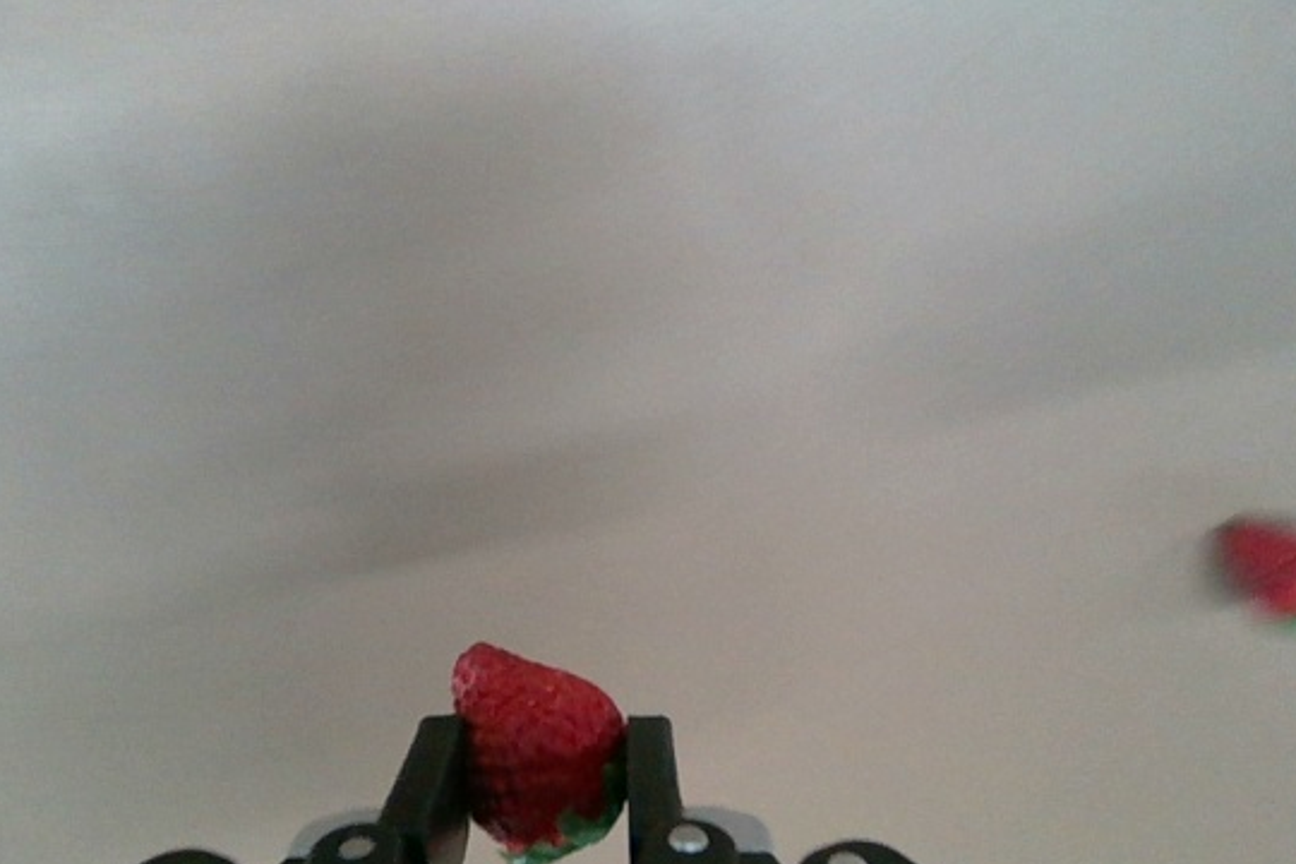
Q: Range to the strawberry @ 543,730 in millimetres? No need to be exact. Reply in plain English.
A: As far as I can tell, the strawberry @ 543,730 is 150 mm from the camera.
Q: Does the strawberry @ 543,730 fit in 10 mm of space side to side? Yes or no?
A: No
